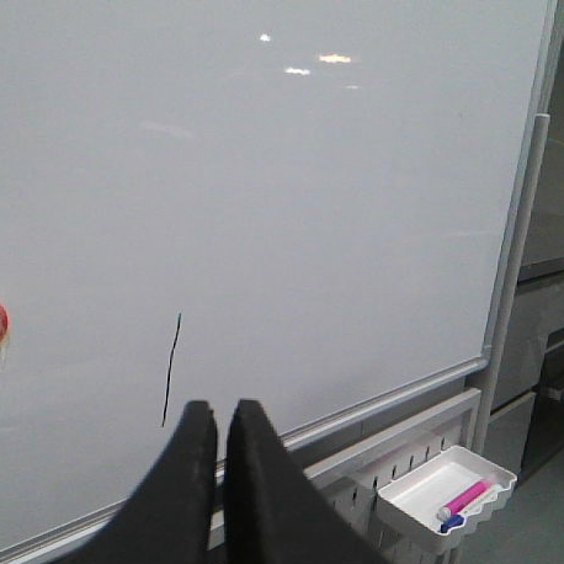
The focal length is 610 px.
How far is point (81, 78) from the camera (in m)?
0.32
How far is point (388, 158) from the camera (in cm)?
53.8
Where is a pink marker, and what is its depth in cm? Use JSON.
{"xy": [458, 504], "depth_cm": 70.0}
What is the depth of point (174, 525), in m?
0.07
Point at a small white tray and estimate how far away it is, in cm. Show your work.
Pixel: (409, 501)
Edge pixels: (421, 465), (475, 529)
Apparent size = √((475 − 421)² + (529 − 465)²) = 84 px
Real size ≈ 9.4 cm
Depth = focal length × real size / apparent size = 610 × 9.4 / 84 = 68.3 cm
